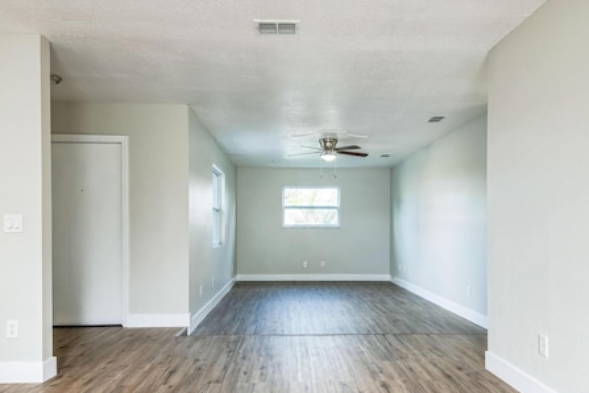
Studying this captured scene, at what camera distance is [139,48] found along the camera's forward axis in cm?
317

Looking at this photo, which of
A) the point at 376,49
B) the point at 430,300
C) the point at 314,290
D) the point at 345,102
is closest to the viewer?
the point at 376,49

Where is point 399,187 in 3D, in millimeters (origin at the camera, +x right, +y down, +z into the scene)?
(2126, -157, 8142)

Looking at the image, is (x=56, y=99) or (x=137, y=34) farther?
(x=56, y=99)

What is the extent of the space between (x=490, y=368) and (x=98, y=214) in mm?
4111

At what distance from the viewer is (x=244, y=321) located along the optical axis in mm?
4889

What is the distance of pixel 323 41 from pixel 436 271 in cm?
428

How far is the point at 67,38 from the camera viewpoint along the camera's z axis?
3.06 metres

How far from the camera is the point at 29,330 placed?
2878 mm

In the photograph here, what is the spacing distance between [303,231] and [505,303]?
622 centimetres

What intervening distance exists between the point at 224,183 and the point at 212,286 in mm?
2050

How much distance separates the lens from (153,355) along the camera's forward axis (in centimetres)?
347

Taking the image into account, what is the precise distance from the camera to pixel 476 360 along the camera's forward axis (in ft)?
10.7

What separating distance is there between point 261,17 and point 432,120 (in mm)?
3081

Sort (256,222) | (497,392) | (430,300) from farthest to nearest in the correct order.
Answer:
(256,222) → (430,300) → (497,392)

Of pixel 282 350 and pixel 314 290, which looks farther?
pixel 314 290

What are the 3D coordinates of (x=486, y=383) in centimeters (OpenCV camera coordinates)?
(137, 133, 275)

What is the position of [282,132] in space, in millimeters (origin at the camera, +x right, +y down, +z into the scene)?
(-158, -871, 5735)

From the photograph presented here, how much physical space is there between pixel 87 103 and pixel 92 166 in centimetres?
67

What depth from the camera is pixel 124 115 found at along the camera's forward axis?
179 inches

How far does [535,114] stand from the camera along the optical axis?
2548mm

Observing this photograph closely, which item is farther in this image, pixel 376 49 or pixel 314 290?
pixel 314 290

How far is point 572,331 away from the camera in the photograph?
211 centimetres
